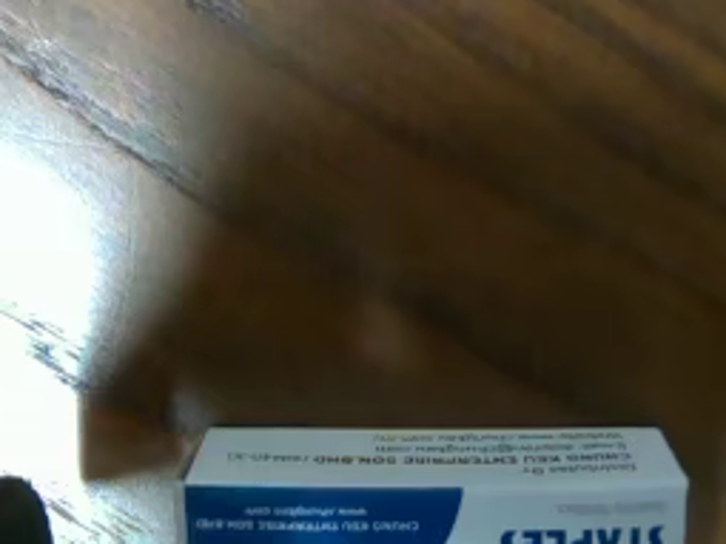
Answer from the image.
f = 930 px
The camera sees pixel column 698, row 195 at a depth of 10 centimeters.
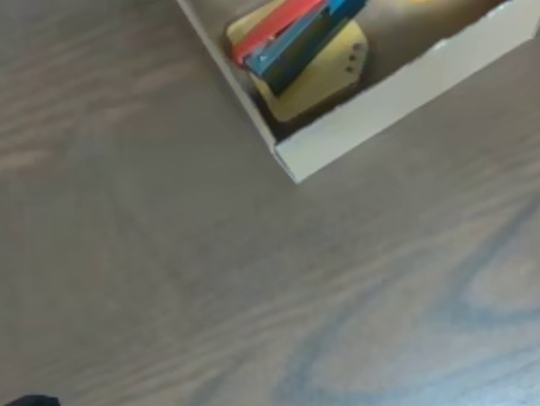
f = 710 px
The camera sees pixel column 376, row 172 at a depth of 47 centimeters.
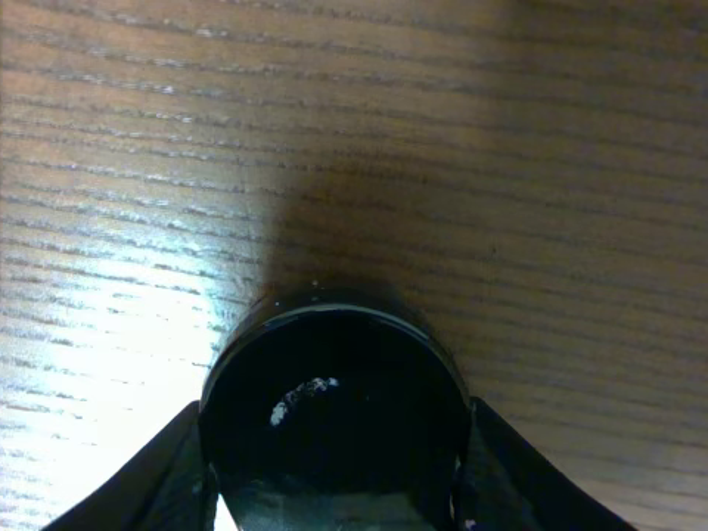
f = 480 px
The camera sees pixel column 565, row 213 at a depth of 9 centimeters.
